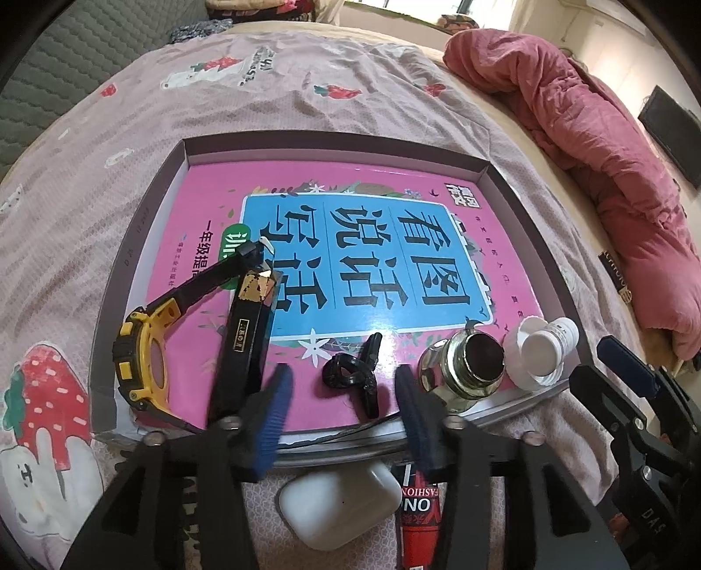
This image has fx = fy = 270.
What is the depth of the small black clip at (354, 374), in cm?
13.0
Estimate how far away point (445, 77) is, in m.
0.414
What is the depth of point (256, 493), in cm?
10.5
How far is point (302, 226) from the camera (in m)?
0.176
